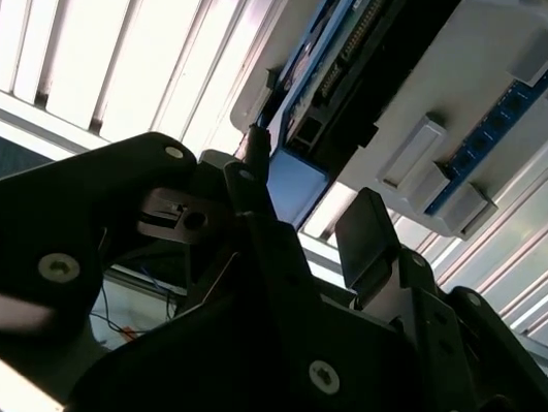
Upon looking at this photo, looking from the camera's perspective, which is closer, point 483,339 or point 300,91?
point 483,339

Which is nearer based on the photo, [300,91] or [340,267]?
[300,91]

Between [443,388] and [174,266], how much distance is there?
4.363ft

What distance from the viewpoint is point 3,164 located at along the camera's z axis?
4.101 ft

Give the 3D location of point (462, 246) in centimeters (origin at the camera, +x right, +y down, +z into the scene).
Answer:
(16.1, 3.4, 34.4)

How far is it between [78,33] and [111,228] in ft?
0.76

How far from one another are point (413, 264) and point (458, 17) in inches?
7.93

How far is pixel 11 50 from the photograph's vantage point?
273 mm

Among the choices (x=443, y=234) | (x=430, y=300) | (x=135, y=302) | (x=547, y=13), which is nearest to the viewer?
(x=430, y=300)

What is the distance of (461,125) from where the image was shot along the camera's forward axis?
28.2cm

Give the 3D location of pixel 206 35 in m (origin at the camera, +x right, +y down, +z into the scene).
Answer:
(-0.043, -0.110, 0.265)

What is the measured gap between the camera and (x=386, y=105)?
0.427ft

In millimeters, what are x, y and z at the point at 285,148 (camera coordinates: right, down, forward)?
(4, -19, 138)

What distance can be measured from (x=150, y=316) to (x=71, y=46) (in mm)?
1215

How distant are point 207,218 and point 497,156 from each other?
0.27 m

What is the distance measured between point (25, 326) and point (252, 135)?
0.318 ft

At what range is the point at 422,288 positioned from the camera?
107 mm

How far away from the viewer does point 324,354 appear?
0.07 metres

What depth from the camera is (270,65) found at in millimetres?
267

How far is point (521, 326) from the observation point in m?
0.39

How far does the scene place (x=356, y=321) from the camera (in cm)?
8.7

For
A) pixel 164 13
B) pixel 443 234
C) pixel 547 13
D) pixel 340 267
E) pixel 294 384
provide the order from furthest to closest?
pixel 340 267 → pixel 443 234 → pixel 164 13 → pixel 547 13 → pixel 294 384

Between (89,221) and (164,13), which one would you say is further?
(164,13)
